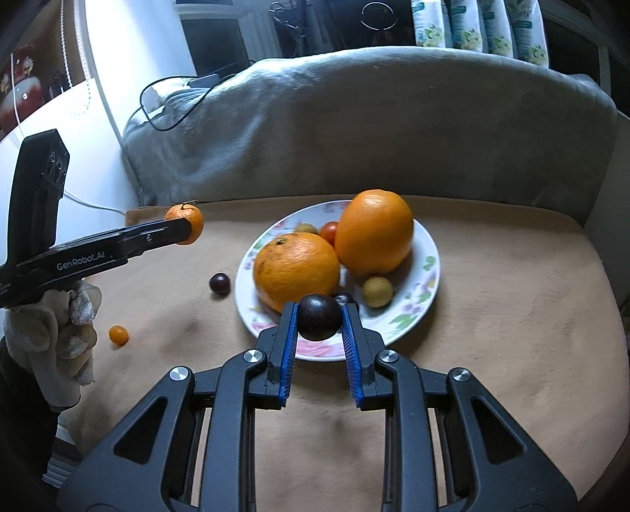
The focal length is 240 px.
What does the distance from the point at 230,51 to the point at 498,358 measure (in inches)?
44.39

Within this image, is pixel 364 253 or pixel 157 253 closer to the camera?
pixel 364 253

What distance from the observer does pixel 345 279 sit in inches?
8.60

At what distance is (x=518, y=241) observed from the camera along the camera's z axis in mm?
191

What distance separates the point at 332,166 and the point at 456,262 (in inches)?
6.58

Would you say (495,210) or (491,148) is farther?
(495,210)

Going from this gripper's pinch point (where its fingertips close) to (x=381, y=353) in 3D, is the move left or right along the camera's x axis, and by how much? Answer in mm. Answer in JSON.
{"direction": "right", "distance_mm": 22}

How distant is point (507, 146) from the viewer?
0.579 feet

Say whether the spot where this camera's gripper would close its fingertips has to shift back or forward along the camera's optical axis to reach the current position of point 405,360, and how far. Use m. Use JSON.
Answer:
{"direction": "back", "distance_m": 0.057}

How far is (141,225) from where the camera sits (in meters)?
0.140

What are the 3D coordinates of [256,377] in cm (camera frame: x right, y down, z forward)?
(-2.0, 4.2, 7.1)

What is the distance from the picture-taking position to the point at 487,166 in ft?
0.662

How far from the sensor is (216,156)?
0.297m

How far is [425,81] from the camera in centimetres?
17.0

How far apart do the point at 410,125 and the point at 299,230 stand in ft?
0.512

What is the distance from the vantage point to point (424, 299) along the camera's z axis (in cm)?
15.8

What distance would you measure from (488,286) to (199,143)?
1.270 ft

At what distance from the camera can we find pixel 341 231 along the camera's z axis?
7.57 inches

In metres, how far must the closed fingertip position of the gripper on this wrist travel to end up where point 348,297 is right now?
0.056

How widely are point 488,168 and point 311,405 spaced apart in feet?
0.913

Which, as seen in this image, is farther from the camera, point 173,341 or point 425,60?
point 173,341

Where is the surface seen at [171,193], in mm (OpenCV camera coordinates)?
(-281, -109, 404)

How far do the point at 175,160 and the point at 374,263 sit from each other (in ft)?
1.127

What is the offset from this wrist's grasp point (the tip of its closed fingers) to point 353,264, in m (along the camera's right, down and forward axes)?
(0.028, -0.026, 0.060)

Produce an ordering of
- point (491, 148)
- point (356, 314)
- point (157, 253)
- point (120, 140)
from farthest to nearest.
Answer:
1. point (120, 140)
2. point (157, 253)
3. point (491, 148)
4. point (356, 314)

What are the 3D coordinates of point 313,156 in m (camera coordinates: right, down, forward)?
(-0.004, -0.105, 0.259)

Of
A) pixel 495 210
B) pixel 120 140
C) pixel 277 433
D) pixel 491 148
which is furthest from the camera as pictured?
pixel 120 140
